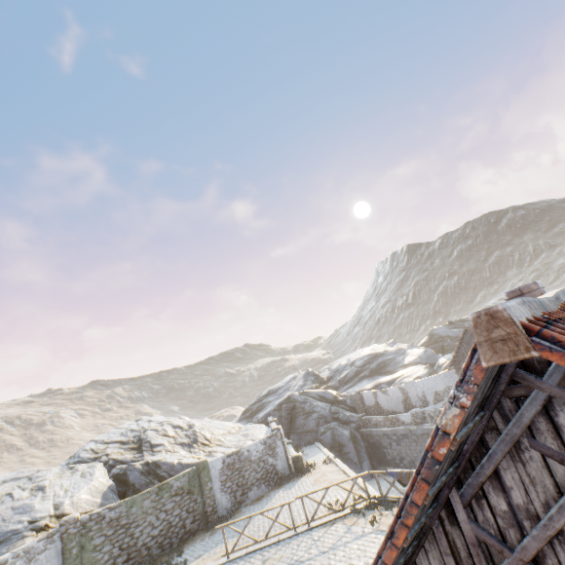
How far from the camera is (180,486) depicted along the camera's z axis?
1678 cm

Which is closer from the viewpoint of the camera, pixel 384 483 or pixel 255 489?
pixel 255 489

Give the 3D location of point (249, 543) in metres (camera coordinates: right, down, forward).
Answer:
(-1.36, 10.96, 13.00)

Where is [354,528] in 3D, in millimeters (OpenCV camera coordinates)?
(2812, 9689, 12158)

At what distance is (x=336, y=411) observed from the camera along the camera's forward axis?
30487 mm

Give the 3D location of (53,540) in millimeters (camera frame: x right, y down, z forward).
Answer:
(-9663, 10919, 13129)

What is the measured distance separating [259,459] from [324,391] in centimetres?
1443

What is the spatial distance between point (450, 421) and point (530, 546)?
1.24 m

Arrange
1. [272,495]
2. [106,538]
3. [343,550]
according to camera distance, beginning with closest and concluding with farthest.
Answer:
[343,550], [106,538], [272,495]

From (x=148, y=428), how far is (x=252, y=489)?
13.3 meters

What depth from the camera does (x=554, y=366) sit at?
2.14m

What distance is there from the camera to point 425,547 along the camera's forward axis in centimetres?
285

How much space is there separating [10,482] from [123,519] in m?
8.26

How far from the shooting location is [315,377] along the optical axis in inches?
1588

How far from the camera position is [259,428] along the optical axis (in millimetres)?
30820

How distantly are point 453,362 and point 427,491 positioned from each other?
28.3 m

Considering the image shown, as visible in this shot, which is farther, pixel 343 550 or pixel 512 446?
pixel 343 550

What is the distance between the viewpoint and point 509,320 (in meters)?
1.79

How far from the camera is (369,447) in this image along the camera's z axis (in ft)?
90.6

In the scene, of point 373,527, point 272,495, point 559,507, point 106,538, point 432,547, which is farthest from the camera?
point 272,495

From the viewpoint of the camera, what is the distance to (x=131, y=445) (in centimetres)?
2444

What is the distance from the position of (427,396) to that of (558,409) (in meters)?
26.5

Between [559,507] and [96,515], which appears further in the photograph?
[96,515]
